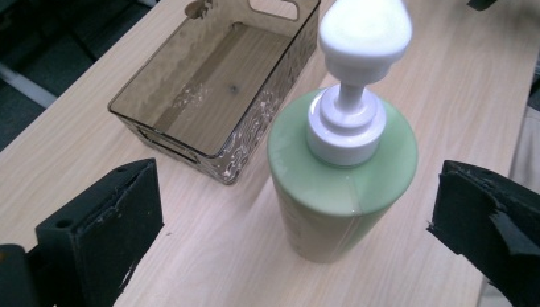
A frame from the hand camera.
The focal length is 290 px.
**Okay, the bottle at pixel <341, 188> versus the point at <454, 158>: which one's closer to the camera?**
The bottle at pixel <341, 188>

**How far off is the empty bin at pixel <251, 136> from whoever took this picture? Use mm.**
336 millimetres

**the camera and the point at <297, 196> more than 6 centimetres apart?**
Yes

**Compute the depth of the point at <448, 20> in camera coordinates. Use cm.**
43.8 centimetres

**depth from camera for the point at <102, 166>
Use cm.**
38.1 centimetres

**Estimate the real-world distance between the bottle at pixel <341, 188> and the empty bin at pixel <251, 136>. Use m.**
0.209 metres

